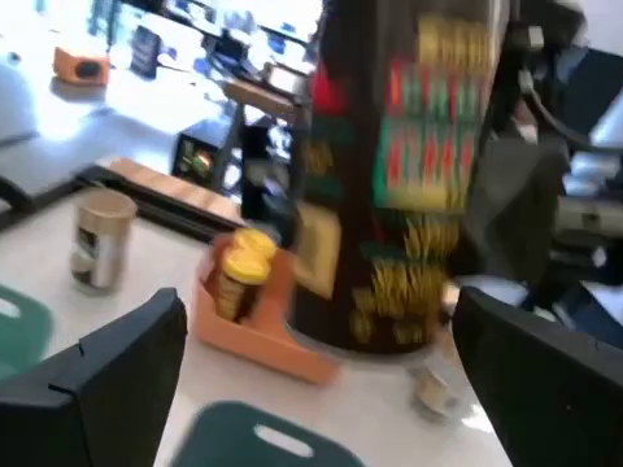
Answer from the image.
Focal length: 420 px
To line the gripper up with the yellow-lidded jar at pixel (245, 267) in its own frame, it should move 47 millimetres to the left and 126 millimetres down.
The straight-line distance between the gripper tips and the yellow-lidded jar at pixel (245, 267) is 338 millimetres.
